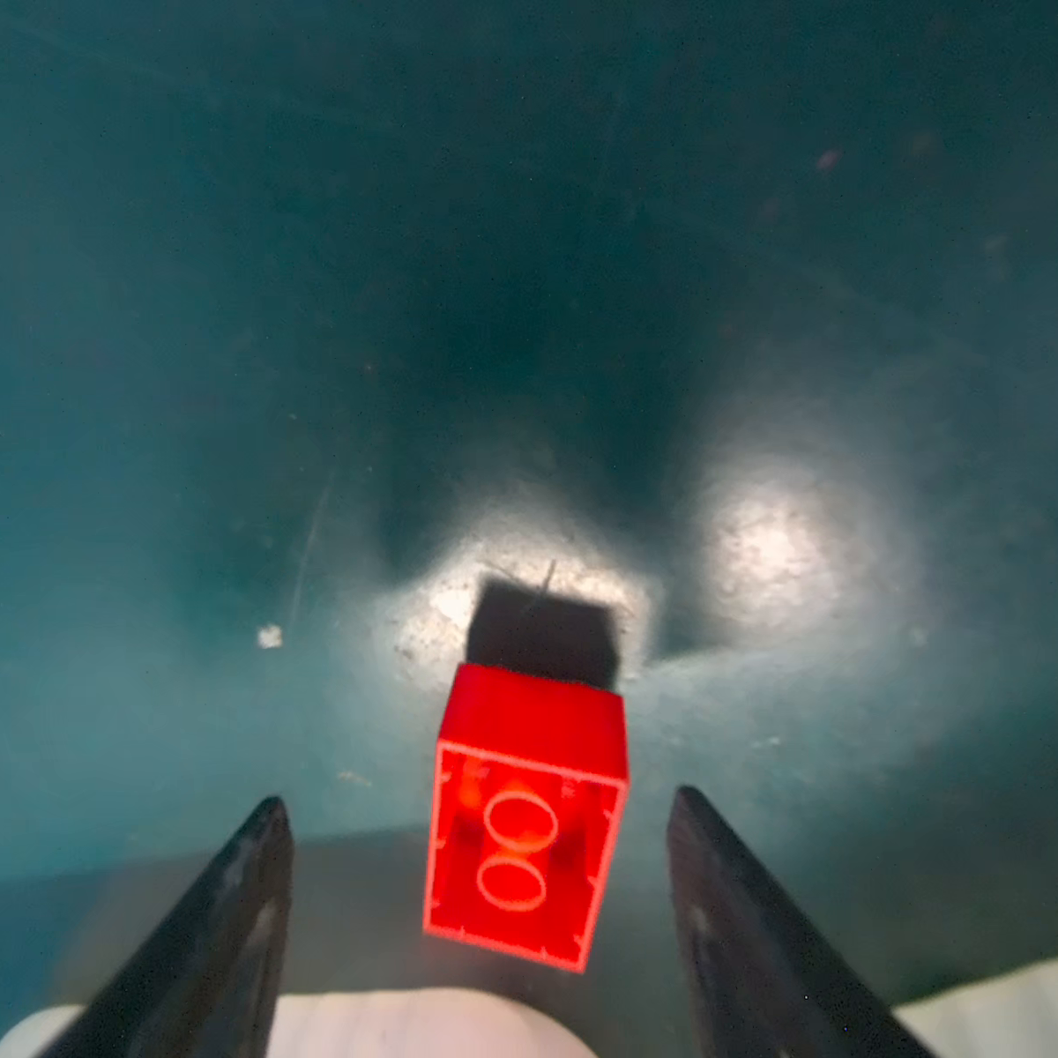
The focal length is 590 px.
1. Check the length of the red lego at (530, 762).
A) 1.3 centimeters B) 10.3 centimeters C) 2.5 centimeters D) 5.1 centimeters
D
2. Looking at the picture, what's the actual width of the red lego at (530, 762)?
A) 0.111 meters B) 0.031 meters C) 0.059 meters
B
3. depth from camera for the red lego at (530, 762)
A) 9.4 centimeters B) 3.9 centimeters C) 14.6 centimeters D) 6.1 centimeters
A
